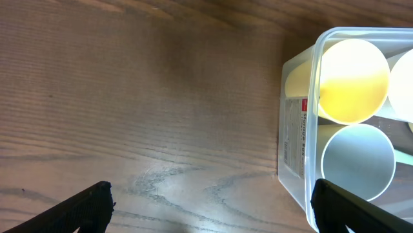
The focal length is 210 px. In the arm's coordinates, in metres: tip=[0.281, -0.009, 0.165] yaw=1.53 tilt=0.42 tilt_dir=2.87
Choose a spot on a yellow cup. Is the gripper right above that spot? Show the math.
Yellow cup: at (351, 80)
Going straight down, the gripper lands at: (193, 137)
Error right in the picture ≈ 0.168 m
Error up in the picture ≈ 0.068 m
Picture right, in the arm's axes = (cos(yaw), sin(yaw)) = (cos(1.53), sin(1.53)) = (0.041, 0.999)
Picture up, in the arm's axes = (-sin(yaw), cos(yaw)) = (-0.999, 0.041)
Move = error right × picture right + error up × picture up = 0.168 × (0.041, 0.999) + 0.068 × (-0.999, 0.041) = (-0.061, 0.171) m
New position = tip + move = (0.281, -0.009) + (-0.061, 0.171) = (0.220, 0.162) m
Distance to move = √((-0.061)² + 0.171²) = 0.182 m
Lined up (within 0.02 m)? 0.182 ≥ 0.02, so no
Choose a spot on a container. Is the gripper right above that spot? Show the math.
Container: at (294, 137)
Going straight down, the gripper lands at: (193, 137)
Error right in the picture ≈ 0.106 m
Error up in the picture ≈ 0.007 m
Picture right, in the arm's axes = (cos(yaw), sin(yaw)) = (cos(1.53), sin(1.53)) = (0.041, 0.999)
Picture up, in the arm's axes = (-sin(yaw), cos(yaw)) = (-0.999, 0.041)
Move = error right × picture right + error up × picture up = 0.106 × (0.041, 0.999) + 0.007 × (-0.999, 0.041) = (-0.003, 0.106) m
New position = tip + move = (0.281, -0.009) + (-0.003, 0.106) = (0.278, 0.097) m
Distance to move = √((-0.003)² + 0.106²) = 0.106 m
Lined up (within 0.02 m)? 0.106 ≥ 0.02, so no
